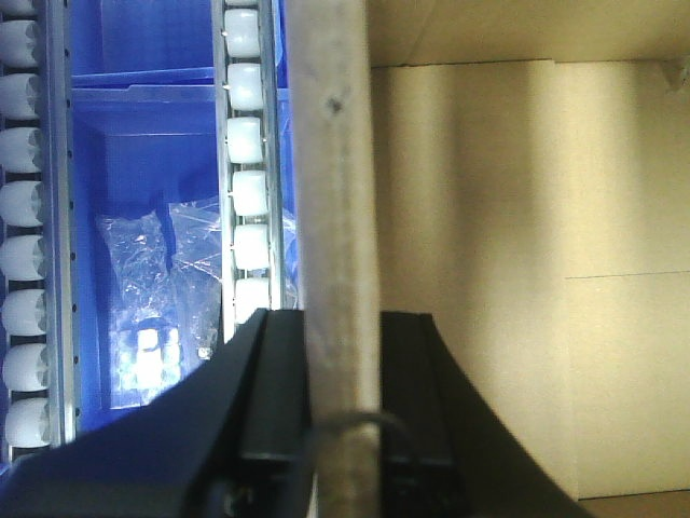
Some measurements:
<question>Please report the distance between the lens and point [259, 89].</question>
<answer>35.6 cm</answer>
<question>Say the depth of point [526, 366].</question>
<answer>31.2 cm</answer>
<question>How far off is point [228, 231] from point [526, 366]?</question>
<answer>20.2 cm</answer>
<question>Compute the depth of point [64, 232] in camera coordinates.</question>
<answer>34.4 cm</answer>
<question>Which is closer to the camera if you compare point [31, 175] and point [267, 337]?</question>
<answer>point [267, 337]</answer>
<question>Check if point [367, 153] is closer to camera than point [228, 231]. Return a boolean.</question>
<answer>true</answer>
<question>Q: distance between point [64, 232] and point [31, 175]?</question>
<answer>4.1 cm</answer>
